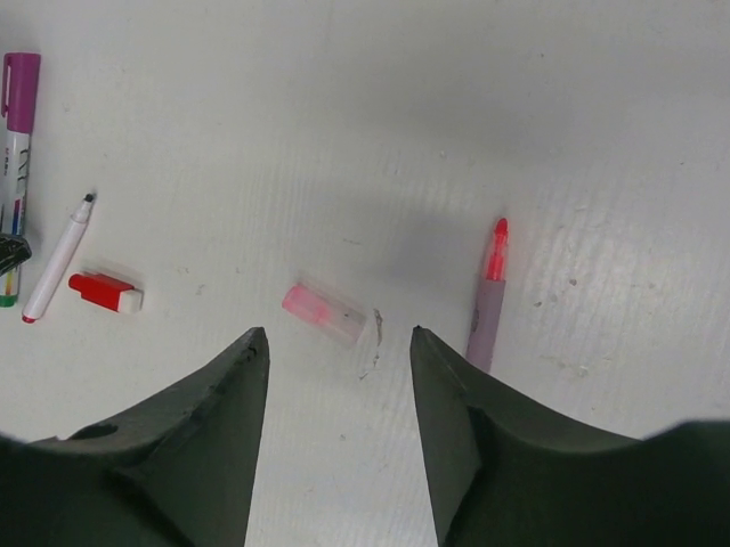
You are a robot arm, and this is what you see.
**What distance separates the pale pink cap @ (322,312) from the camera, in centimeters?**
~23.1 cm.

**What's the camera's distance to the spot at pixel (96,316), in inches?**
~10.5 in.

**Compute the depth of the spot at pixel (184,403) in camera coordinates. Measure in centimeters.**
~8.5 cm.

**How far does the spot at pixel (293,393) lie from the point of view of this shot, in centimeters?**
~24.4 cm.

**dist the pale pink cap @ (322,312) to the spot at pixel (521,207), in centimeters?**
~10.0 cm.

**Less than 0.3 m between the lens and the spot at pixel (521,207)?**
Yes.

